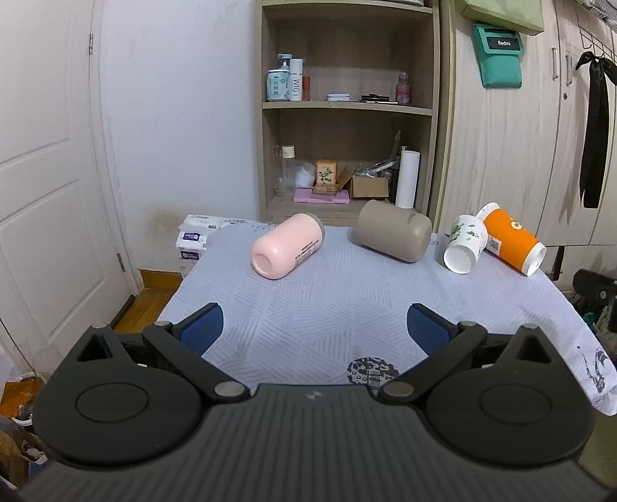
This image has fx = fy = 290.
<question>What's the depth of the spot at (309, 125) in this frame in centimetres? Reply in plain English.</question>
<answer>Seen from the camera, the spot at (309, 125) lies at a depth of 97.8 cm.</answer>
<question>Can you measure the spot at (476, 334) to the spot at (443, 163) in centimetres? Reply in plain English.</question>
<answer>A straight line from the spot at (476, 334) to the spot at (443, 163) would be 70.9 cm long.</answer>
<question>what is distance of the spot at (169, 365) to the camera
I need it in centimetres. Reply in plain English.</question>
<answer>The depth of the spot at (169, 365) is 7.0 cm.</answer>
<question>The spot at (130, 394) and the spot at (476, 334): which of them is farther from the lens? Reply in plain English.</question>
<answer>Given the spot at (130, 394) and the spot at (476, 334), the farther one from the lens is the spot at (476, 334).</answer>
<question>From the camera, how far is the spot at (443, 163) in centimetres? Reply in plain English.</question>
<answer>The spot at (443, 163) appears at a camera distance of 68.8 cm.</answer>
<question>The spot at (336, 310) — depth in centimetres? Reply in plain English.</question>
<answer>The estimated depth of the spot at (336, 310) from the camera is 33.0 cm.</answer>
